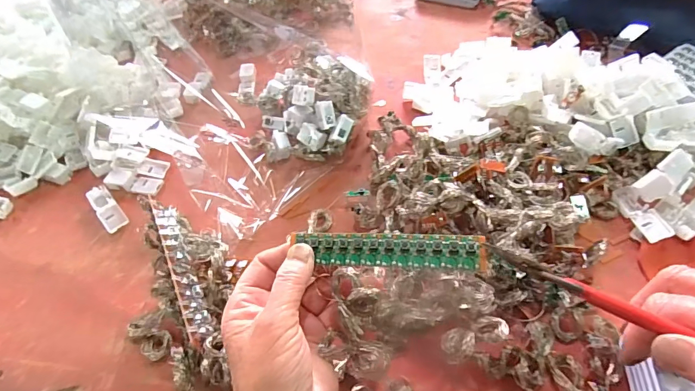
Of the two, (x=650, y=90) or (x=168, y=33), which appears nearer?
(x=650, y=90)

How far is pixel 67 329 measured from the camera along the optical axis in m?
0.33

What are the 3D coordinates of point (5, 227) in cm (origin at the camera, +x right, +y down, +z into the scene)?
(-34.4, 3.1, 41.1)

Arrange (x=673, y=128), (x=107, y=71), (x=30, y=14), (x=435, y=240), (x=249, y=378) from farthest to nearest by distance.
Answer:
(x=30, y=14) → (x=107, y=71) → (x=673, y=128) → (x=435, y=240) → (x=249, y=378)

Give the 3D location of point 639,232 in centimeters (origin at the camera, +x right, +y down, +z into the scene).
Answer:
(24.9, 3.1, 34.4)

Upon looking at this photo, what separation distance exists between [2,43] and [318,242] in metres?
0.51

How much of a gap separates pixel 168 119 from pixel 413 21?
35.5 cm

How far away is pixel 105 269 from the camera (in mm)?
367

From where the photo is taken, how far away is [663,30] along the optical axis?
46.4 cm

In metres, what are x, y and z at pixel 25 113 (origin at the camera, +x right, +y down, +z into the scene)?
(-0.350, -0.089, 0.442)

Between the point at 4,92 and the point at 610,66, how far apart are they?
25.75 inches

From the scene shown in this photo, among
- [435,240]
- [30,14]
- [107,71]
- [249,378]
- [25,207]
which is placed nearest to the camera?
[249,378]

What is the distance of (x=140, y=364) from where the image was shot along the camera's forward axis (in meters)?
0.31

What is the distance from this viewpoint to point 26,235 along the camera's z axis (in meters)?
0.40

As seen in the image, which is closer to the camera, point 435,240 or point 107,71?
point 435,240

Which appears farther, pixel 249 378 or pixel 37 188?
pixel 37 188

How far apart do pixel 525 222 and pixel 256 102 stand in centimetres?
30.3

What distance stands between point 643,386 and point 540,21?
1.434ft

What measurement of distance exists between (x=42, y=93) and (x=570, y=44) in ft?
1.94

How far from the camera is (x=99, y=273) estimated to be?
365 millimetres

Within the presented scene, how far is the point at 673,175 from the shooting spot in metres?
0.35

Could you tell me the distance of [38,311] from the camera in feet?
1.13

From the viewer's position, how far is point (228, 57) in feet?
1.77
